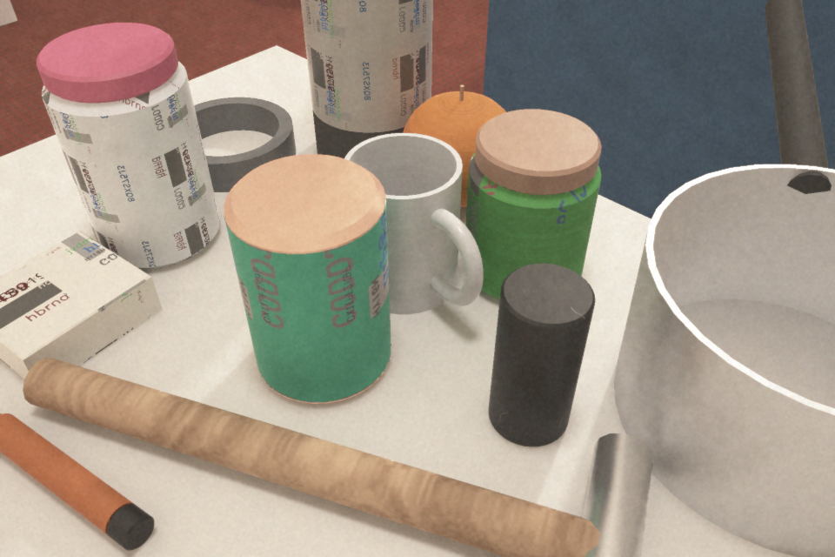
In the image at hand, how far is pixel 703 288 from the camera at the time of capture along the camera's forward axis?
426 millimetres

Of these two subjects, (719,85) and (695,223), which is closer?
(695,223)

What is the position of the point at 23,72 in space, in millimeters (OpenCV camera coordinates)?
(-1182, -617, 2187)

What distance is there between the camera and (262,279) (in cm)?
32.5

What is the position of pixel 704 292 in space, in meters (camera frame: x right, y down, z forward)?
(0.168, 0.008, 0.429)

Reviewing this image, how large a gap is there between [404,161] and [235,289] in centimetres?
12.9

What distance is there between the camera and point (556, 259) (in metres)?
0.408

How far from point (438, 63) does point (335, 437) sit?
2.005 m

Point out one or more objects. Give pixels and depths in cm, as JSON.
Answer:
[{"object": "box", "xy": [70, 304], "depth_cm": 39.8}]

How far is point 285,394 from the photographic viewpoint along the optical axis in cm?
37.8

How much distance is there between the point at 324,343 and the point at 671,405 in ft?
0.523

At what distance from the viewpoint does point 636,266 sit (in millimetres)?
463

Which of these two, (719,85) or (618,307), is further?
(719,85)

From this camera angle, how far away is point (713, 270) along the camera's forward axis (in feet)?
1.371

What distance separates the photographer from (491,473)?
35.1 cm

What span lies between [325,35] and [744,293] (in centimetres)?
30.4

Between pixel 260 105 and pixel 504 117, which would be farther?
pixel 260 105

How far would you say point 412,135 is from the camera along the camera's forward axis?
42.2 cm
